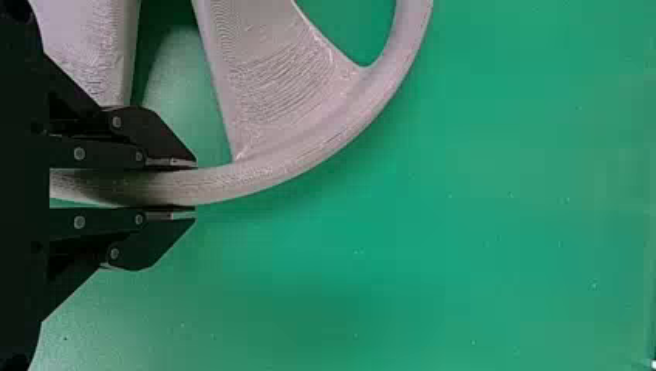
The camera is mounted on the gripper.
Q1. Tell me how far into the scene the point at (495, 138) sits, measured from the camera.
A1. About 258 mm.

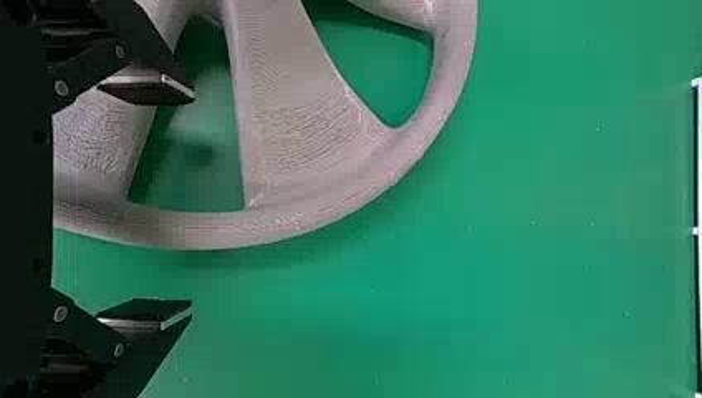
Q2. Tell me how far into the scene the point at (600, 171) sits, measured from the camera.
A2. About 302 mm.

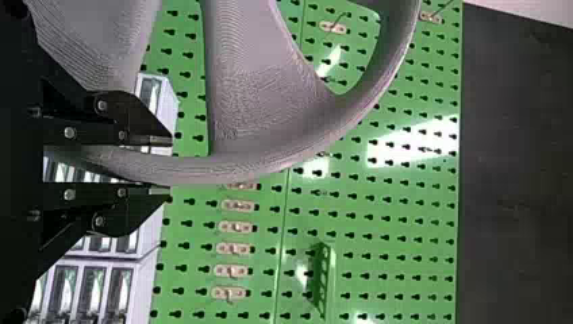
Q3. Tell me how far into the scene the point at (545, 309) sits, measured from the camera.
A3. About 898 mm.

